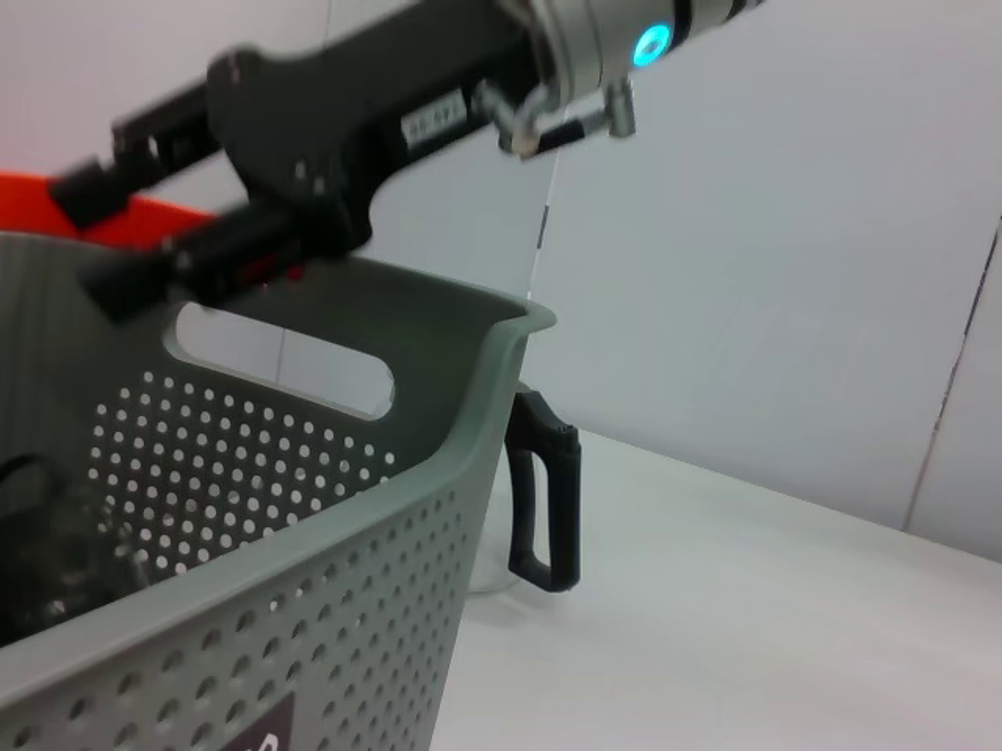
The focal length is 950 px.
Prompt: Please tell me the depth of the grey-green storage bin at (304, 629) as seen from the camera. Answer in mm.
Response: 216 mm

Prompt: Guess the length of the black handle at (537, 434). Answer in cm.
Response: 10.6 cm

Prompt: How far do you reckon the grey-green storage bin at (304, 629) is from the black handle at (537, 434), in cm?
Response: 30.3 cm

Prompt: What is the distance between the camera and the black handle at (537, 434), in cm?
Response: 51.0 cm

